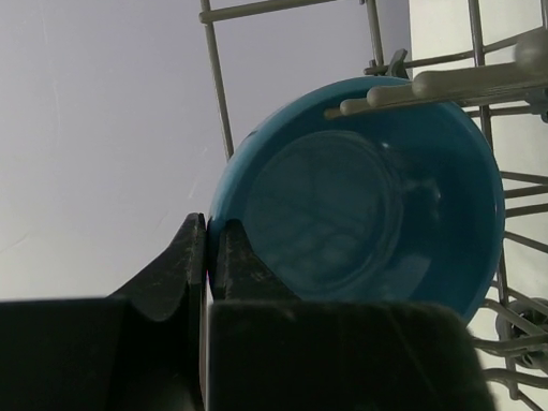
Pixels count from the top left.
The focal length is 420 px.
### how far in front of the tool tip is the blue bowl seen at 368,207, along the approach
Answer in cm. Leave out the unit.
1.2

### Is the blue bowl seen at 368,207 to the gripper's left or to its right?
right

### my fingertips and the dish rack seen at 535,328, less than 34 centimetres apart? Write 1 for yes and 0 for no.
1

